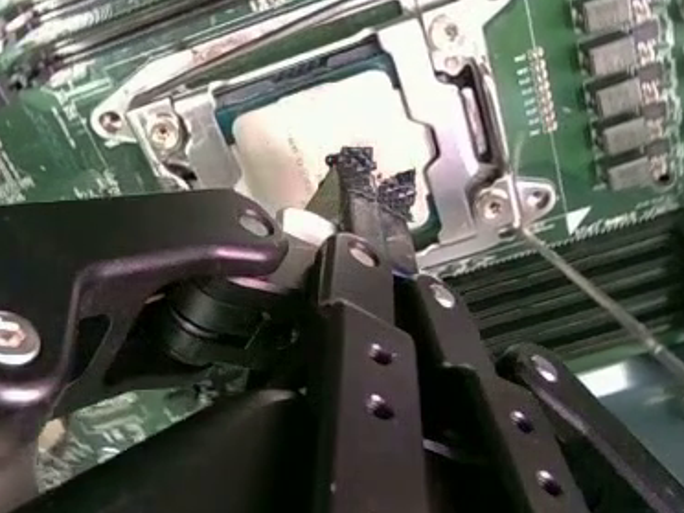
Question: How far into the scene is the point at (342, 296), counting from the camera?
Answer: It's 4.1 inches away.

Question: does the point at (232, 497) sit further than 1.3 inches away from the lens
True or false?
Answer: True

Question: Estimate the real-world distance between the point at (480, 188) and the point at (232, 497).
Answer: Roughly 5.1 inches in a straight line.

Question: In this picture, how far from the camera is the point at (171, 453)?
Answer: The point at (171, 453) sits about 2.9 inches away.

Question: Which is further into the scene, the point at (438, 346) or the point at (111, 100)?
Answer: The point at (111, 100) is deeper.

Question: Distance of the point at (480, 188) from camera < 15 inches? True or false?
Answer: True

